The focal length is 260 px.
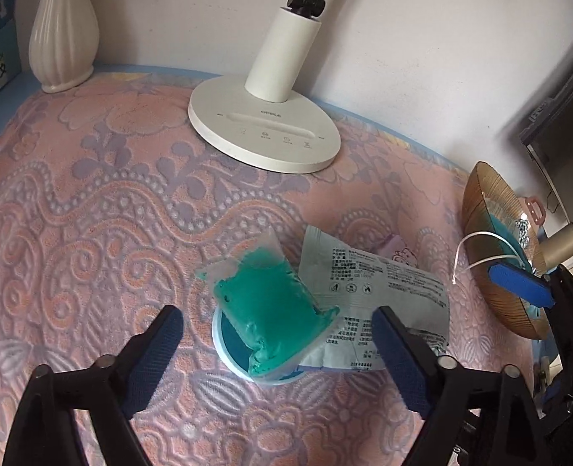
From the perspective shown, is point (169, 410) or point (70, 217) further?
point (70, 217)

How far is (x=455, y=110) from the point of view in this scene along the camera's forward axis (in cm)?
32.7

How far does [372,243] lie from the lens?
0.217 metres

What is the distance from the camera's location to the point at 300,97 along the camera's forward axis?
0.909ft

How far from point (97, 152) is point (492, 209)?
1.484 ft

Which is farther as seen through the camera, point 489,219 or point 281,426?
point 489,219

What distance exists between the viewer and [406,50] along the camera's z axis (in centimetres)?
25.3

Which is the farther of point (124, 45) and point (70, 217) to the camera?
point (124, 45)

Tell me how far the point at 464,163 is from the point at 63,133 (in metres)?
0.633

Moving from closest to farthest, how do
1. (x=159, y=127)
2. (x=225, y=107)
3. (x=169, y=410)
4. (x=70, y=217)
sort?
(x=169, y=410)
(x=70, y=217)
(x=159, y=127)
(x=225, y=107)

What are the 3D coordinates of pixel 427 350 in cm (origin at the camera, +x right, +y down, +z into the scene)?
(5.1, 4.1, 7.5)

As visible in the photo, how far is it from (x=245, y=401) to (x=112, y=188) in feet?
0.535

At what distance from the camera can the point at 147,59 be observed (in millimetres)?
243

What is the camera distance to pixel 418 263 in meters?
0.229

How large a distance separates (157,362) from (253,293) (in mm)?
51

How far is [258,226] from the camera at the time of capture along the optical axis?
182mm

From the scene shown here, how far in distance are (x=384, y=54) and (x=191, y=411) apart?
0.408 meters

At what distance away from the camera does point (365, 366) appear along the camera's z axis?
13.3 centimetres

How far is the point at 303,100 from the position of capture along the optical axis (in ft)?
0.901

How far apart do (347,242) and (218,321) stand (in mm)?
123

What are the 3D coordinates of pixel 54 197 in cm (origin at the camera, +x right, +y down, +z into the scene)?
(-16.2, -2.6, 12.5)

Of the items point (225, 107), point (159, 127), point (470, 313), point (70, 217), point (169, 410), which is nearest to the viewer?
point (169, 410)

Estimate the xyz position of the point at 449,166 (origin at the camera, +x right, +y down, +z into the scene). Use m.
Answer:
(0.302, -0.123, 0.400)
